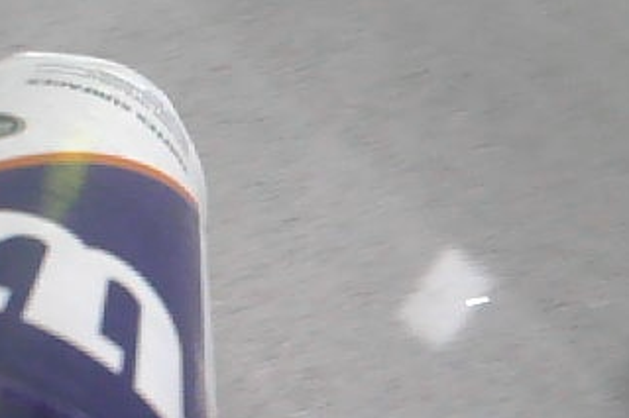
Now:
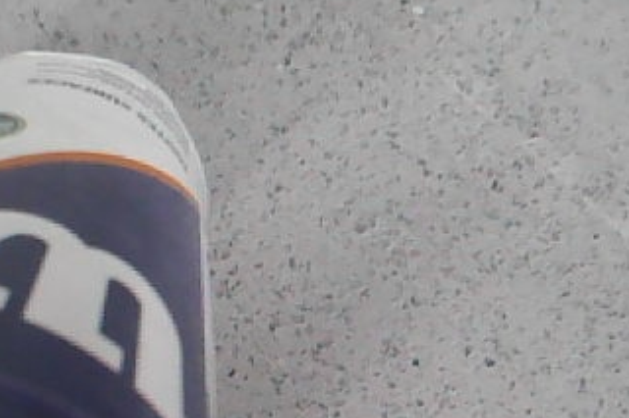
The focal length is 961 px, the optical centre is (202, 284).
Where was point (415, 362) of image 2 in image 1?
out of view
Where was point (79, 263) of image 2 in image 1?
moved
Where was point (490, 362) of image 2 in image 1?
out of view
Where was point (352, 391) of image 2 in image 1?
out of view
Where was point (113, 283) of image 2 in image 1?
moved
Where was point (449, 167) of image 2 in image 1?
out of view
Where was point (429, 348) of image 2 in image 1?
out of view
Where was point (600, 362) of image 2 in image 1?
out of view
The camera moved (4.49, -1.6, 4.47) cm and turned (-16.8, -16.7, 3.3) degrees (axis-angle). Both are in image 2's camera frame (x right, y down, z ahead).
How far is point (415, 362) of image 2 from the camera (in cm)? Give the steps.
In image 1: out of view, so can't triangulate
Depth ≈ 29.7 cm
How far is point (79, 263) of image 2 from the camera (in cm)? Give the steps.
In image 1: it moved, so can't triangulate
Depth ≈ 11.6 cm
